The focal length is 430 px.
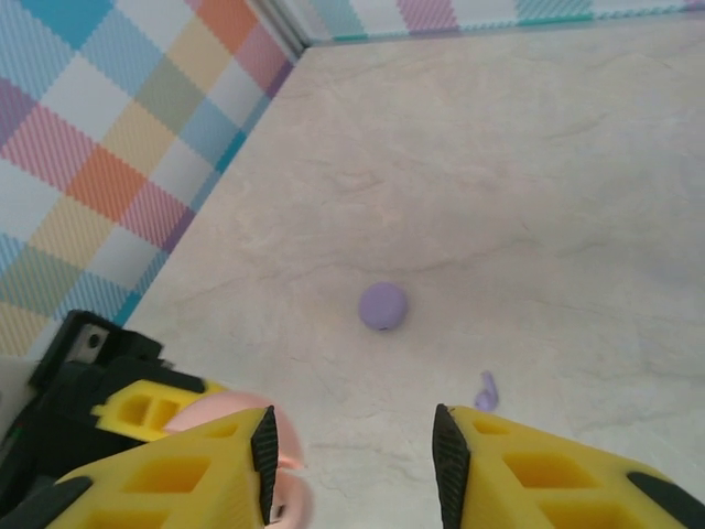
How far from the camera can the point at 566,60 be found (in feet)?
1.554

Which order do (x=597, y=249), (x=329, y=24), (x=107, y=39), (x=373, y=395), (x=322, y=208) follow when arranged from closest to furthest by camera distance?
(x=597, y=249) < (x=373, y=395) < (x=322, y=208) < (x=107, y=39) < (x=329, y=24)

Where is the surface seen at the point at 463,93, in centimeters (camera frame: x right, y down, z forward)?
(14.3, -21.3, 53.1)

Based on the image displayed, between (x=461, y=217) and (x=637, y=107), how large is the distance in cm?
19.1

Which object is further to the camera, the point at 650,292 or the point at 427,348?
the point at 427,348

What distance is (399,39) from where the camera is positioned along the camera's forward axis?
2.190 ft

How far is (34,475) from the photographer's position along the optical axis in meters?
0.154

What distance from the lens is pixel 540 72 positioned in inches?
19.05

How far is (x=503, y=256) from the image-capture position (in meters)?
0.407

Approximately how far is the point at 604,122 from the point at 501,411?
0.961ft

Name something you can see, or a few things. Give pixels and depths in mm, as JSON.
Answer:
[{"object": "tiny purple earbud", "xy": [486, 390], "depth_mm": 357}, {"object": "round purple disc", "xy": [382, 305], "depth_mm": 427}]

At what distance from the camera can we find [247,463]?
2.77 inches

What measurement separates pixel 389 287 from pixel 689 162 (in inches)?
10.93

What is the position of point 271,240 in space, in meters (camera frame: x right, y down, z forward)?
(-0.103, -0.034, 0.588)

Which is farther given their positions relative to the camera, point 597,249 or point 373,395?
point 373,395

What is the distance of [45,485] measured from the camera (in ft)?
0.494

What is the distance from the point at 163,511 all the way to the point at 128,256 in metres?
0.745

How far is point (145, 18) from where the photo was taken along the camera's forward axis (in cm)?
64.0
